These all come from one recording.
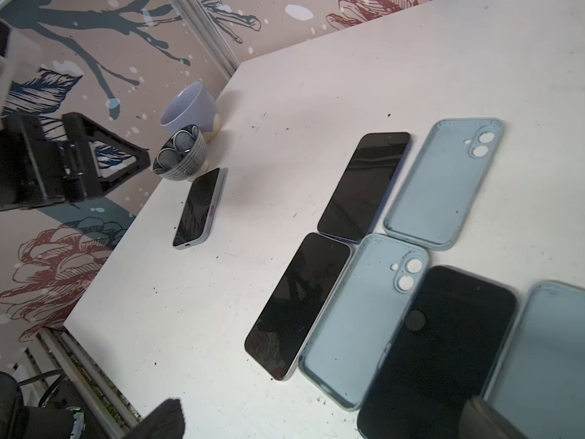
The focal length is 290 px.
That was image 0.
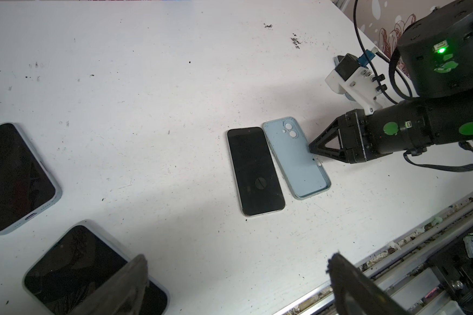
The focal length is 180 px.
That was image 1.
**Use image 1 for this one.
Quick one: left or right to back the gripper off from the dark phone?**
right

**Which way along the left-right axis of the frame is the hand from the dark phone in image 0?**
left

